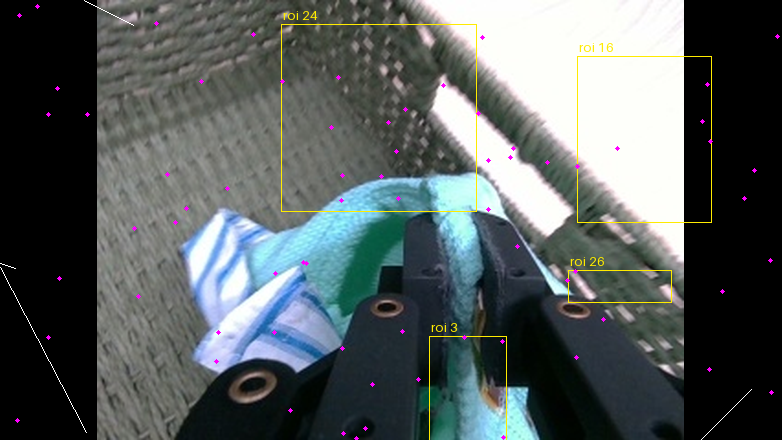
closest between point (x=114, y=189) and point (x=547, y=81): point (x=114, y=189)
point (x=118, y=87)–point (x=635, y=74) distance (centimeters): 38.8
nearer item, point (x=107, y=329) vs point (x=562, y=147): point (x=562, y=147)
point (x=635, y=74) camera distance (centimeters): 32.7
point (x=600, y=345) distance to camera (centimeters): 5.9
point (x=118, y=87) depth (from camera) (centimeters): 25.7
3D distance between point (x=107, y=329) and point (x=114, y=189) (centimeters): 8.1
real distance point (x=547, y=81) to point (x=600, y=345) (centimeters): 30.1
